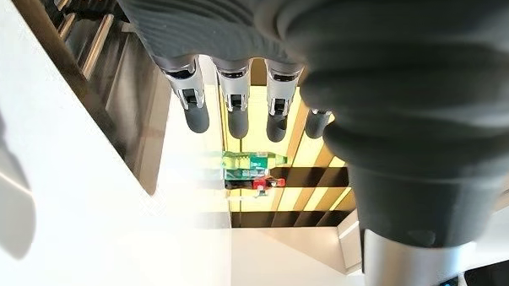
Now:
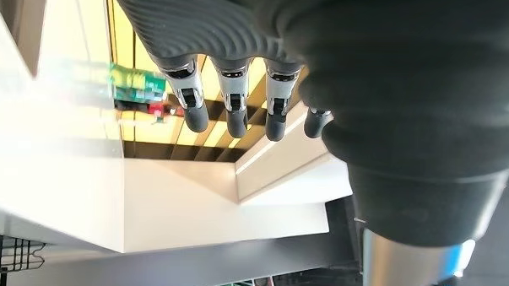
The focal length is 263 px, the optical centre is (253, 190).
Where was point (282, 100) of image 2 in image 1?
on the gripper
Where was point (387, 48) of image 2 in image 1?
on the gripper
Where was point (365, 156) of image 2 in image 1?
on the gripper
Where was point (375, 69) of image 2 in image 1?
on the gripper
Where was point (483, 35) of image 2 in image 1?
on the gripper
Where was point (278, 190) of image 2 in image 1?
hidden
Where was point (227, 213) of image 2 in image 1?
[333, 284]
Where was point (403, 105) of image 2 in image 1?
on the gripper
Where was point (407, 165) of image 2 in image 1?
on the gripper
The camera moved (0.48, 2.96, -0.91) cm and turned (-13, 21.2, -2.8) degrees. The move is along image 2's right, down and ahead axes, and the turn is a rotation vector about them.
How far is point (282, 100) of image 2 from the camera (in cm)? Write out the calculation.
Same point in image 1: it moves with the camera, so can't triangulate
Depth ≈ 16.9 cm
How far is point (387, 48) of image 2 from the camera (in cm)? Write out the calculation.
Same point in image 1: it moves with the camera, so can't triangulate
Depth ≈ 5.5 cm
